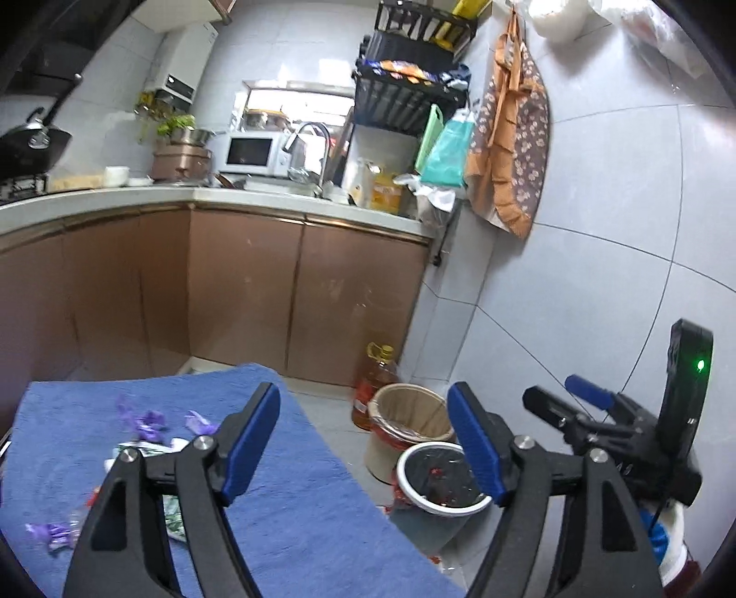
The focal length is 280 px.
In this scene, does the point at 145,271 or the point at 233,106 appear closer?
the point at 145,271

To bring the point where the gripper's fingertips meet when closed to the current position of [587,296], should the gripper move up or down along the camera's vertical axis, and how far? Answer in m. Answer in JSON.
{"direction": "up", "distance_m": 0.059}

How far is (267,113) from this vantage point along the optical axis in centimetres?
124.6

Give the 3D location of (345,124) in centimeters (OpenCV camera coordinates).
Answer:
(-9.5, -95.3, 123.4)

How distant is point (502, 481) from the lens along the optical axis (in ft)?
0.210

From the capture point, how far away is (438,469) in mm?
677

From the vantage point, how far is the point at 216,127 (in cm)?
121.7

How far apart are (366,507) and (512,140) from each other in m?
0.888

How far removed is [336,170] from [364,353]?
96.8 cm

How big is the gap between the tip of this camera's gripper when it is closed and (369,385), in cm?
93.5

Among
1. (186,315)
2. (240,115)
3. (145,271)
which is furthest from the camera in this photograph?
(240,115)

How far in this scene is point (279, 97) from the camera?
4.369ft

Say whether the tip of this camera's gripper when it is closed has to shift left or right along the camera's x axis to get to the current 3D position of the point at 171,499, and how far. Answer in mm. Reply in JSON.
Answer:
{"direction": "left", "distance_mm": 218}

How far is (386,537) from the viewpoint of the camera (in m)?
0.271

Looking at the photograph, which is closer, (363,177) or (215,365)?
(215,365)

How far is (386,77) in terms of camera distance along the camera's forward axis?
73.2 cm

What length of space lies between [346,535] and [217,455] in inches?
12.16

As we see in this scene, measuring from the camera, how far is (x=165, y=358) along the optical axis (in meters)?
0.874

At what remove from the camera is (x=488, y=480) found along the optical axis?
0.071 meters

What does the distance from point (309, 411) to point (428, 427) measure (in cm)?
49.3

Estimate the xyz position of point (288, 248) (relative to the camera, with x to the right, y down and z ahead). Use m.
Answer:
(-0.267, -0.218, 0.967)

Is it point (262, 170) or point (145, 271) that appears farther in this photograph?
point (262, 170)

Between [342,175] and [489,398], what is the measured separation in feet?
4.210

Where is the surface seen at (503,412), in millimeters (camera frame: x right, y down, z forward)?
(364, 270, 639)

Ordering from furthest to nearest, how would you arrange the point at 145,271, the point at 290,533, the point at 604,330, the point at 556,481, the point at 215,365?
1. the point at 215,365
2. the point at 145,271
3. the point at 604,330
4. the point at 290,533
5. the point at 556,481

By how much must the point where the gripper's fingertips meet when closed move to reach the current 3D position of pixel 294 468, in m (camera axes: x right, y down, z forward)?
(-0.101, 0.196, 0.225)

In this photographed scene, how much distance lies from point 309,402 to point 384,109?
135.6cm
